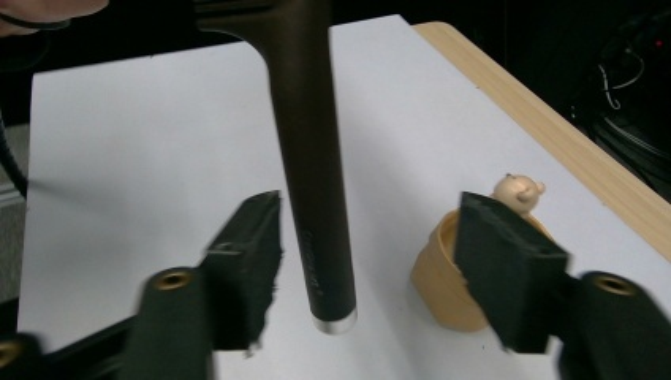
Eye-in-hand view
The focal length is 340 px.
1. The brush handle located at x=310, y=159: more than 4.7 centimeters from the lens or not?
Yes.
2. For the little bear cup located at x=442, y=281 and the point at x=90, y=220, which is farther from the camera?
point at x=90, y=220
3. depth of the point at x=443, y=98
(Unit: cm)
42.4
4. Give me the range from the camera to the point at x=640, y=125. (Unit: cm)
139.6
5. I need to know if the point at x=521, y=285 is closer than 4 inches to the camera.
Yes.
